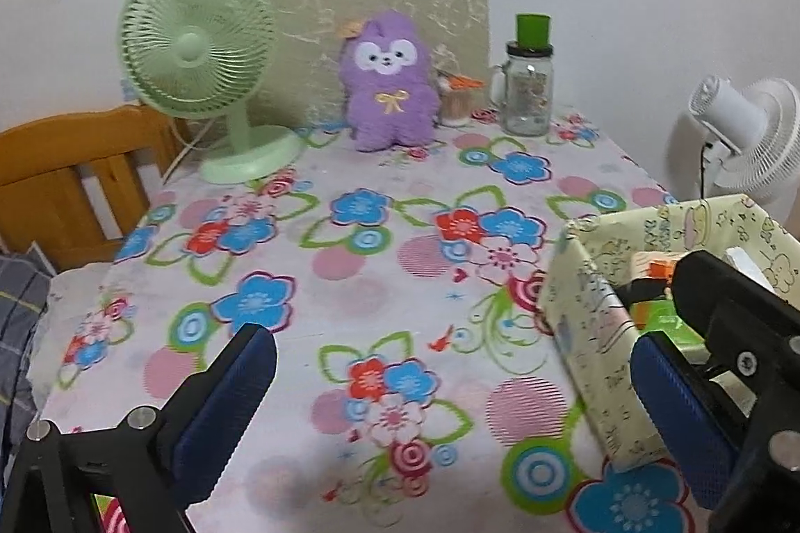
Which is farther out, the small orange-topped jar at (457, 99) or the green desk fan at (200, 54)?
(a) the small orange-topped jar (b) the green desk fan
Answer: (a) the small orange-topped jar
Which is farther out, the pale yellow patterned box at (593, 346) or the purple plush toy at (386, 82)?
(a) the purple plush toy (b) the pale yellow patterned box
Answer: (a) the purple plush toy
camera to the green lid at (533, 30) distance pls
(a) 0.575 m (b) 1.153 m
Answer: (a) 0.575 m
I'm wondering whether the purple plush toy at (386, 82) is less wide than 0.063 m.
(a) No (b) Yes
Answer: (a) No
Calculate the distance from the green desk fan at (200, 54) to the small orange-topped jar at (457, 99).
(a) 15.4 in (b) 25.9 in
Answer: (a) 15.4 in
